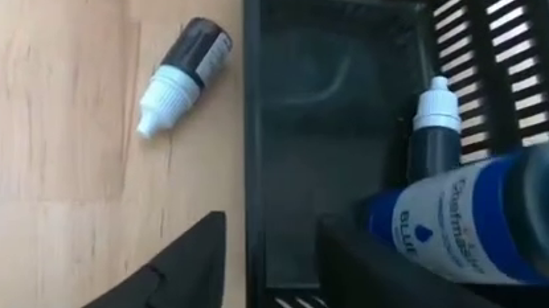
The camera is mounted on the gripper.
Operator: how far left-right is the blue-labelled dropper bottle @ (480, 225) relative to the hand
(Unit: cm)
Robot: right: 5.1
